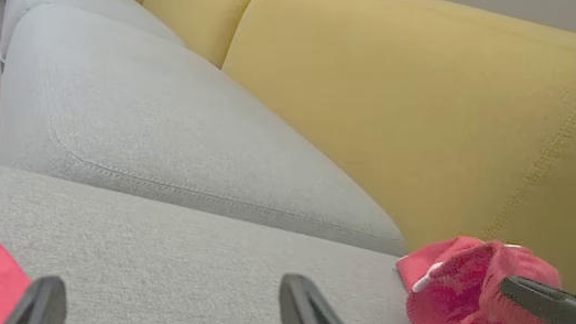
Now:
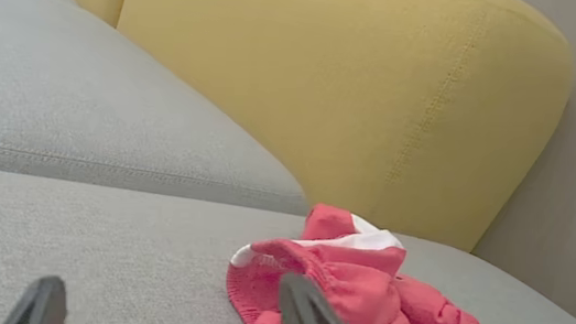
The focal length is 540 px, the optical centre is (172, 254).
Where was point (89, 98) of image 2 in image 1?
[203, 135]
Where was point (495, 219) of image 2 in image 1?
out of view
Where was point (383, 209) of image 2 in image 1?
hidden
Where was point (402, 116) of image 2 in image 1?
[508, 168]
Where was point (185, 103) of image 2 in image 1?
[288, 143]
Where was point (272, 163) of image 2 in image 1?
[371, 206]
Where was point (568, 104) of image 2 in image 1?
out of view
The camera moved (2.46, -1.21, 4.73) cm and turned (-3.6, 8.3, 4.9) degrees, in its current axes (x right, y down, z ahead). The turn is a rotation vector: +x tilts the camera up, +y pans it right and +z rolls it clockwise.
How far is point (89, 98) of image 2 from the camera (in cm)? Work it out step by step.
Match in image 1: (203, 135)
Lens distortion: small
With the camera's turn undone = (203, 135) rotated by (3.6, -8.3, -4.9) degrees = (113, 99)
Parallax in x = 113 - 89 = 24 px
Pixels from centre = 113 - 172 = -59 px
Depth = (focal length * move right - pixels from centre * move ahead) / parallax = (540 * 2.46 - (-59) * 4.73) / 24 = (1328.4 - (-279.07)) / 24 = 1607.47 / 24 = 67.0 cm
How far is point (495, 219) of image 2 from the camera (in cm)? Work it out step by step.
Match in image 1: out of view, so can't triangulate
Depth by eye: about 90.7 cm
